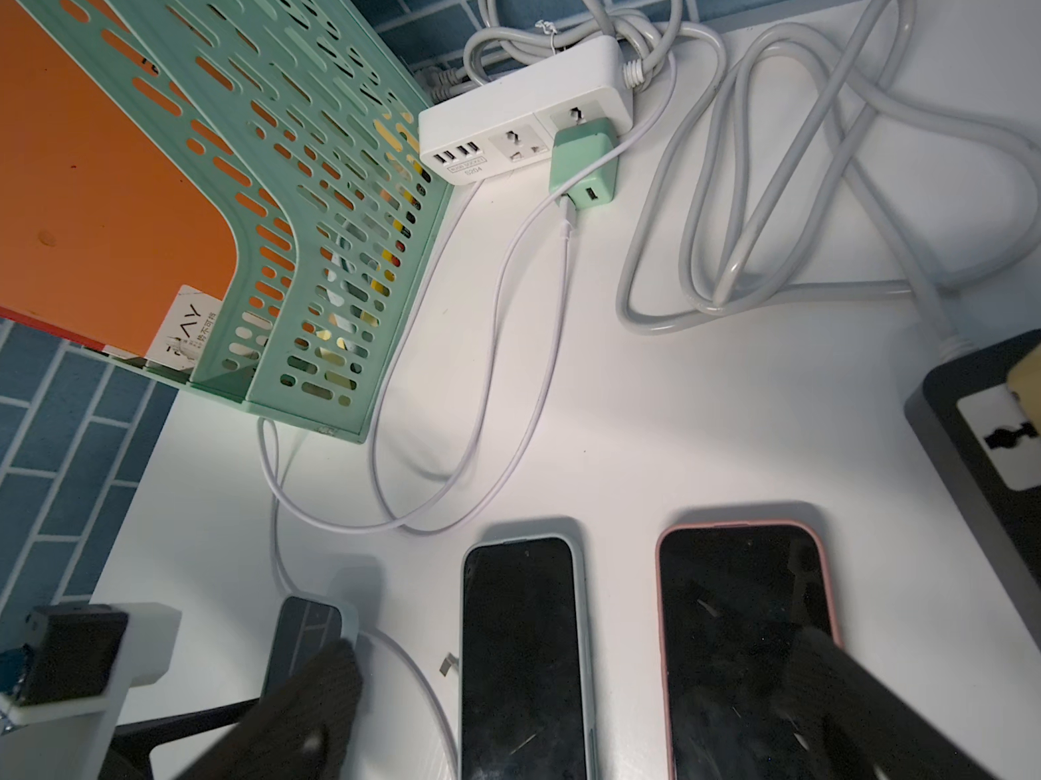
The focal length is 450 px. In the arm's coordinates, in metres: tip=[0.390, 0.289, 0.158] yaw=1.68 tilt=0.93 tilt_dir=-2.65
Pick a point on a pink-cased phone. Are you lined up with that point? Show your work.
Pink-cased phone: pixel (727, 524)
Going straight down, the gripper lands at: (694, 617)
Gap right in the picture ≈ 0.019 m
Gap up in the picture ≈ 0.038 m
Picture right, in the arm's axes = (cos(yaw), sin(yaw)) = (cos(1.68), sin(1.68)) = (-0.109, 0.994)
Picture up, in the arm's axes = (-sin(yaw), cos(yaw)) = (-0.994, -0.109)
Move = gap right × picture right + gap up × picture up = 0.019 × (-0.109, 0.994) + 0.038 × (-0.994, -0.109) = (-0.040, 0.015) m
Target = tip + move = (0.390, 0.289) + (-0.040, 0.015) = (0.350, 0.304) m
Distance to move = √((-0.040)² + 0.015²) = 0.043 m
Lined up (within 0.02 m)? 0.043 ≥ 0.02, so no
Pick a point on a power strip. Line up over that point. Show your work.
Power strip: pixel (487, 131)
Going straight down, the gripper lands at: (694, 617)
Gap right in the picture ≈ -0.105 m
Gap up in the picture ≈ 0.290 m
Picture right, in the arm's axes = (cos(yaw), sin(yaw)) = (cos(1.68), sin(1.68)) = (-0.109, 0.994)
Picture up, in the arm's axes = (-sin(yaw), cos(yaw)) = (-0.994, -0.109)
Move = gap right × picture right + gap up × picture up = -0.105 × (-0.109, 0.994) + 0.290 × (-0.994, -0.109) = (-0.277, -0.136) m
Target = tip + move = (0.390, 0.289) + (-0.277, -0.136) = (0.113, 0.153) m
Distance to move = √((-0.277)² + (-0.136)²) = 0.309 m
Lined up to begin with (within 0.02 m)? 0.309 ≥ 0.02, so no
